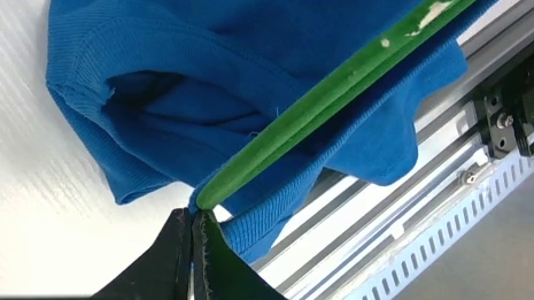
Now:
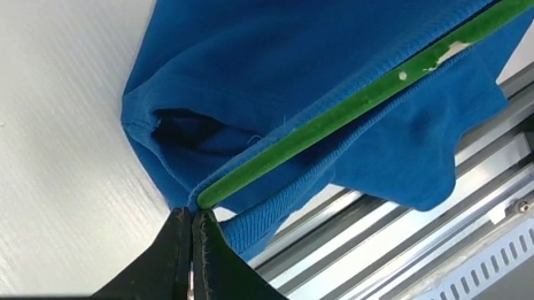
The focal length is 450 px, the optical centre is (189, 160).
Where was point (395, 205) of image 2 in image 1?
[354, 179]
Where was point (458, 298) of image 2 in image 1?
[408, 275]
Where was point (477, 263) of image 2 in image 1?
[426, 238]
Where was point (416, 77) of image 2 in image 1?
moved
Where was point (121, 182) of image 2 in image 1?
[39, 158]
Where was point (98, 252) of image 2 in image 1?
[10, 251]
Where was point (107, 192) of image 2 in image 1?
[21, 172]
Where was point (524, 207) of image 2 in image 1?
[470, 178]
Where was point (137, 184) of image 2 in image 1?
[61, 160]
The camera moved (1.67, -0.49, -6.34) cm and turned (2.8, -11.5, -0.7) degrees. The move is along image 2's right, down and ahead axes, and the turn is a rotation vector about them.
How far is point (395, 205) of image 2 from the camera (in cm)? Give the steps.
Match in image 1: (354, 179)
Lens distortion: small
Corrected for the turn = (354, 179) rotated by (-2.8, 11.5, 0.7) degrees = (467, 207)
Disparity in x = 467 − 395 = 72 px
Pixels from centre = 467 − 189 = 278 px
Depth = (focal length × move right − pixels from centre × move ahead) ÷ disparity = (450 × 1.67 − 278 × (-6.34)) ÷ 72 = (751.5 − (-1762.52)) ÷ 72 = 2514.02 ÷ 72 = 34.9 cm
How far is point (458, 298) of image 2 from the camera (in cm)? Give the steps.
Match in image 1: (408, 275)
Lens distortion: small
Corrected for the turn = (408, 275) rotated by (-2.8, 11.5, 0.7) degrees = (537, 320)
Disparity in x = 537 − 458 = 79 px
Pixels from centre = 537 − 189 = 348 px
Depth = (focal length × move right − pixels from centre × move ahead) ÷ disparity = (450 × 1.67 − 348 × (-6.34)) ÷ 79 = (751.5 − (-2206.32)) ÷ 79 = 2957.82 ÷ 79 = 37.4 cm
